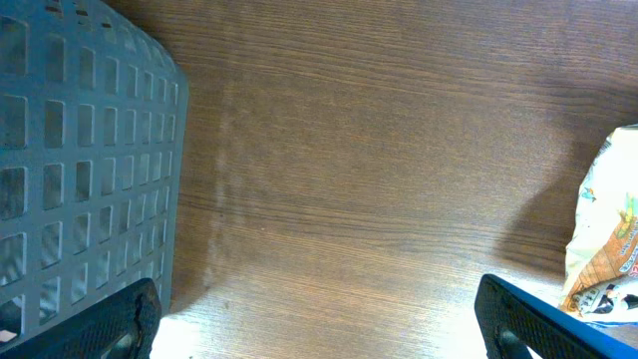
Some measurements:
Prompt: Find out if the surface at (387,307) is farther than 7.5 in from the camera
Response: Yes

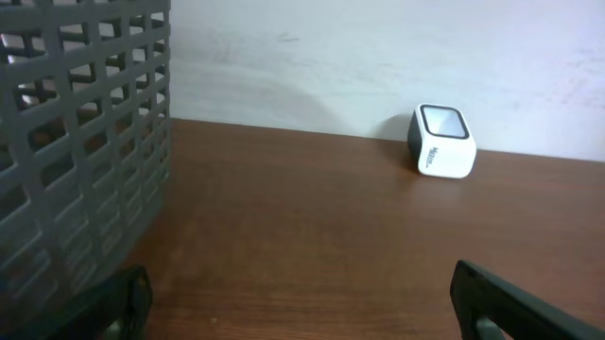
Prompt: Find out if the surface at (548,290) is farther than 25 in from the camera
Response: No

